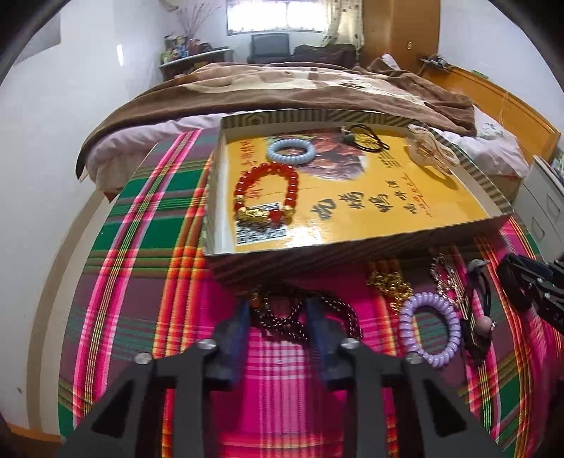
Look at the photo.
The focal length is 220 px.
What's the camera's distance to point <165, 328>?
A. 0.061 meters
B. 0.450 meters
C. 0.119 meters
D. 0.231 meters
C. 0.119 meters
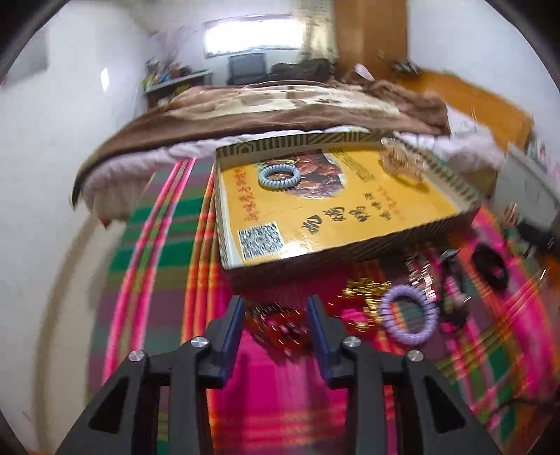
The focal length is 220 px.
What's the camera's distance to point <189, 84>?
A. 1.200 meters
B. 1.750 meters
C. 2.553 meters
B. 1.750 meters
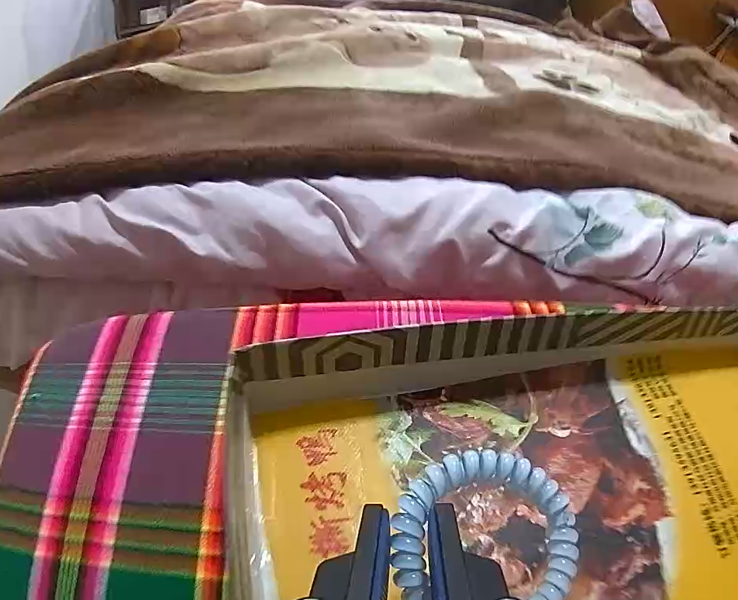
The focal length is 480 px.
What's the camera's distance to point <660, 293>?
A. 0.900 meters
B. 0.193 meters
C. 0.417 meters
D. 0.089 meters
C. 0.417 meters
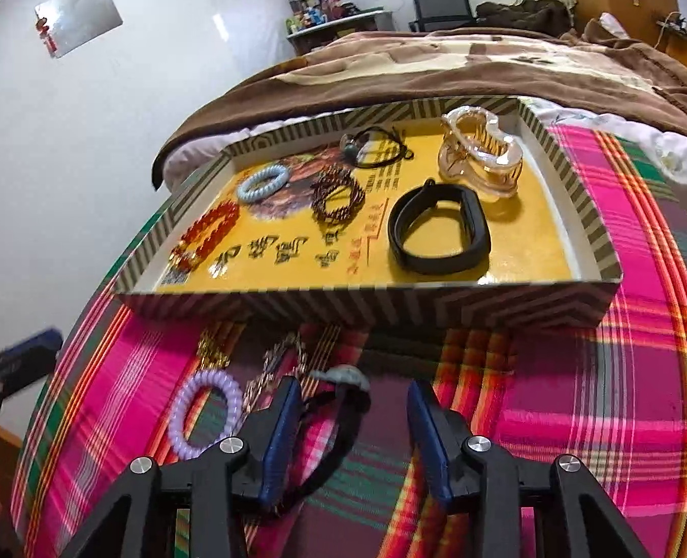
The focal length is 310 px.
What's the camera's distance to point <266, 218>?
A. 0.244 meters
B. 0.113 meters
A. 0.244 meters
